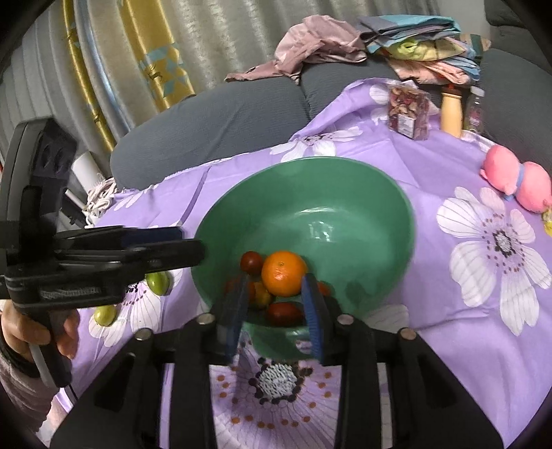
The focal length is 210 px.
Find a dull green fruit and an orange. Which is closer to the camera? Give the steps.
Dull green fruit: pixel (158, 281), depth ≈ 24.8 cm
Orange: pixel (282, 273), depth ≈ 19.0 cm
Comparison: 19.0 < 24.8
Closer to the camera: orange
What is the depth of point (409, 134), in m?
0.38
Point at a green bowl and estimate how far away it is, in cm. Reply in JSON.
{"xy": [338, 212], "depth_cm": 25.7}
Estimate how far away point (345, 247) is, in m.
0.23
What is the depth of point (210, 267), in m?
0.20
